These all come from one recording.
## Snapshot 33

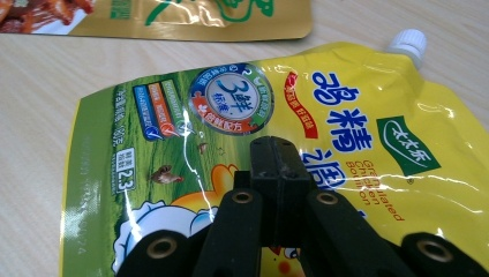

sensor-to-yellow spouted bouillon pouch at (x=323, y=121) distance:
13.1 centimetres
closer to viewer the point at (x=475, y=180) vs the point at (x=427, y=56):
the point at (x=475, y=180)
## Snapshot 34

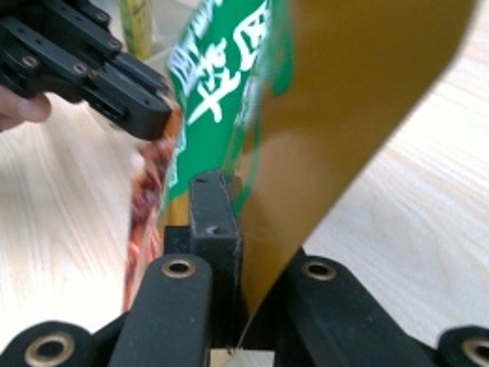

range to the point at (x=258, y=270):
7.4 centimetres
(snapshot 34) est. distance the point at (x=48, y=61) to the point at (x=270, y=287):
15.8 centimetres
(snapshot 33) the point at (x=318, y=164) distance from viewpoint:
10.8 centimetres
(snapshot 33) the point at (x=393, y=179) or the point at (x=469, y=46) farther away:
the point at (x=469, y=46)
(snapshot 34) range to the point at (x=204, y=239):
7.5 centimetres
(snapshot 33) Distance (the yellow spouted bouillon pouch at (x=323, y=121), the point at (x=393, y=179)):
4.2 centimetres
